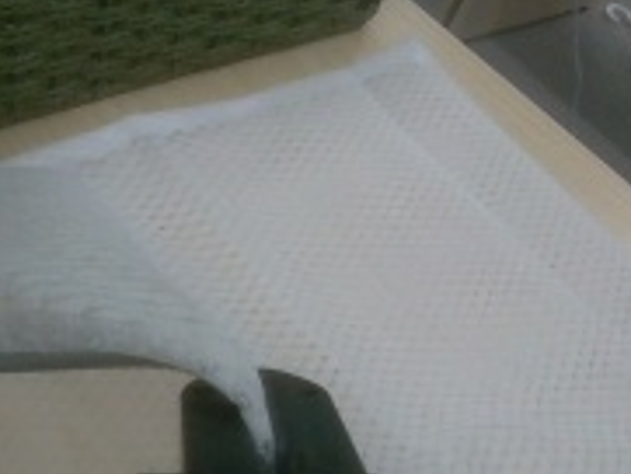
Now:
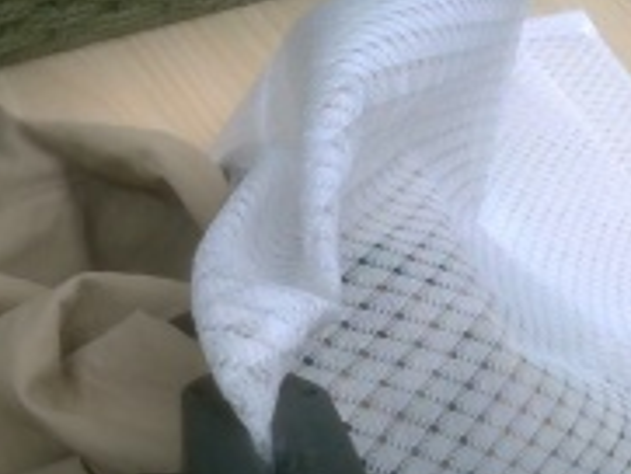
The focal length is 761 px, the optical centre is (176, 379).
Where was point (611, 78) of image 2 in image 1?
[478, 159]
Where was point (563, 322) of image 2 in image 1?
[431, 417]
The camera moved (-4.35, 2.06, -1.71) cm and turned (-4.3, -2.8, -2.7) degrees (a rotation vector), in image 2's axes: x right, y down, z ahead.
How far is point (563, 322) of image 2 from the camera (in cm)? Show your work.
Same point in image 1: (431, 417)
Lens distortion: small
With the camera's turn undone = (431, 417) rotated by (4.3, 2.8, 2.7) degrees = (472, 373)
Shift in x = 472 - 563 = -91 px
Pixels from centre = 472 - 176 = 296 px
Depth = (focal length * move right - pixels from centre * move ahead) / shift = (761 * (-4.35) - 296 * (-1.71)) / (-91) = (-3310.35 - (-506.16)) / (-91) = -2804.19 / (-91) = 30.8 cm
